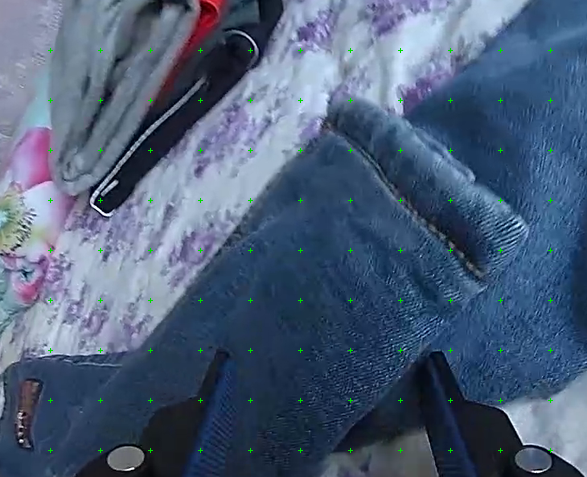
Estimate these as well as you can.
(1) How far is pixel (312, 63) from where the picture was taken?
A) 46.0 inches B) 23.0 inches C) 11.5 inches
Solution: C) 11.5 inches
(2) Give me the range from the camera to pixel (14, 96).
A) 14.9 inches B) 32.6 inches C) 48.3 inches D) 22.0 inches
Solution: B) 32.6 inches
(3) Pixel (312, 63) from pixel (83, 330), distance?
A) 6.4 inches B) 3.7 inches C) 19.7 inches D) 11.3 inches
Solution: D) 11.3 inches
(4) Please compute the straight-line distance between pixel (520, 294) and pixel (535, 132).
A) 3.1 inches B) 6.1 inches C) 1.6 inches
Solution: C) 1.6 inches
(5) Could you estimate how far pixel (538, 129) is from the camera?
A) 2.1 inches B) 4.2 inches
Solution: B) 4.2 inches
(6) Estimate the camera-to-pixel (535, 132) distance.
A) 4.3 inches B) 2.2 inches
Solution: A) 4.3 inches
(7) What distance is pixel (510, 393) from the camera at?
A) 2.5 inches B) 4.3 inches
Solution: B) 4.3 inches
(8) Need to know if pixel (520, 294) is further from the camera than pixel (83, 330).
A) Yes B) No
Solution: B) No
